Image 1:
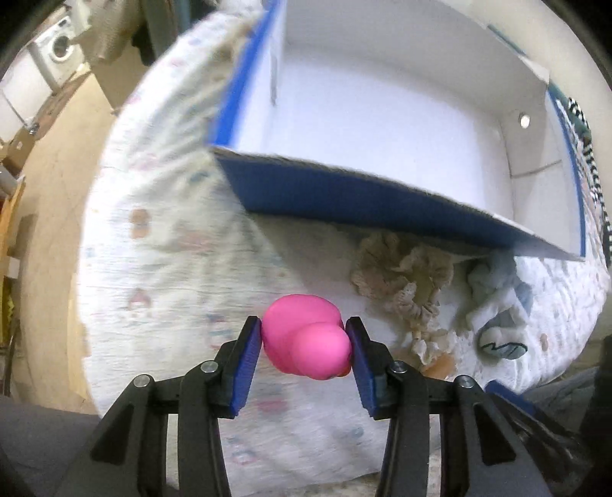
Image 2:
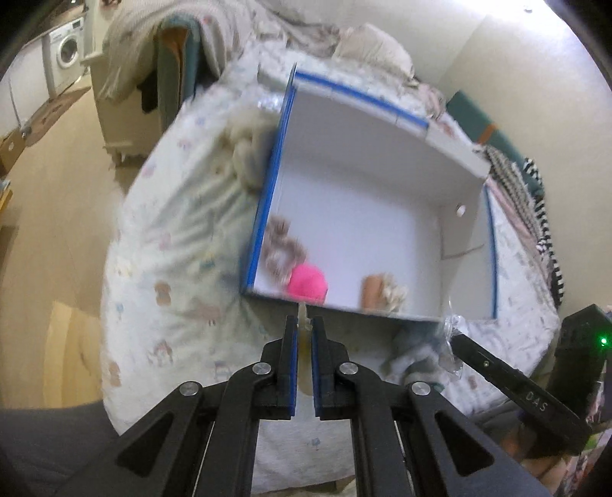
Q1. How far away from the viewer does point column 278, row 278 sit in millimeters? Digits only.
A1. 291

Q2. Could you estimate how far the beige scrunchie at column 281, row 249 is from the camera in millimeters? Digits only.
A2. 290

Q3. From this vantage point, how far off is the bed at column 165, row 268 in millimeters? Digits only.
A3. 248

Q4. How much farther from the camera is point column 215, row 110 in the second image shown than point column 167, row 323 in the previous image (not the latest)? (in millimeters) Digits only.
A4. 219

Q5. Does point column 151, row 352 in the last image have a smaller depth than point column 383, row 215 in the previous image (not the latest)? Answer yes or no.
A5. no

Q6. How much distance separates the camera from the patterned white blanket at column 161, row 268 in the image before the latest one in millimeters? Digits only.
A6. 158

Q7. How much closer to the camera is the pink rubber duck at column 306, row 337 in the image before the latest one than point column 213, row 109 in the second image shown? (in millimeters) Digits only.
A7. 272

